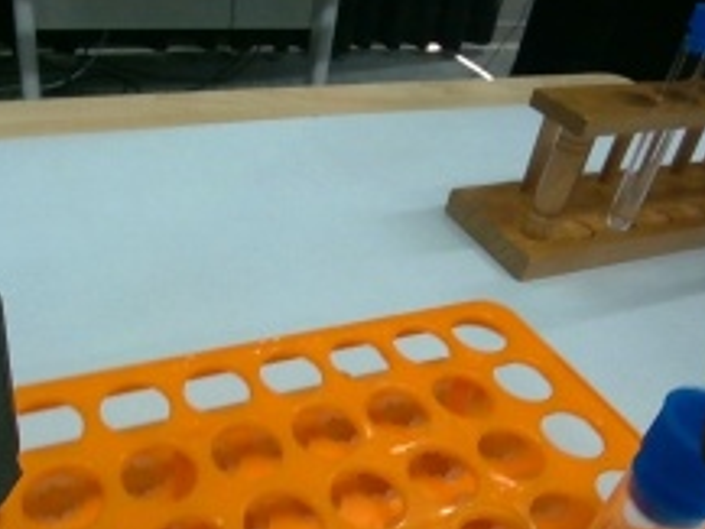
**Question:** Depth reading at the surface at (225, 108)?
**Answer:** Approx. 514 mm.

**Question:** Is the surface at (677, 277) nearer to the camera than the surface at (128, 481), or the other way round?
**Answer:** The surface at (128, 481).

**Question:** What is the depth value of the surface at (651, 303)?
**Answer:** Approx. 359 mm.

**Question:** Please tell me the depth of the surface at (654, 501) as seen from the camera.
**Answer:** Approx. 116 mm.

**Question:** Estimate the distance between the camera and the surface at (553, 47).
**Answer:** Approx. 1562 mm.

**Question:** Estimate the camera's range to the surface at (674, 86).
**Answer:** Approx. 361 mm.

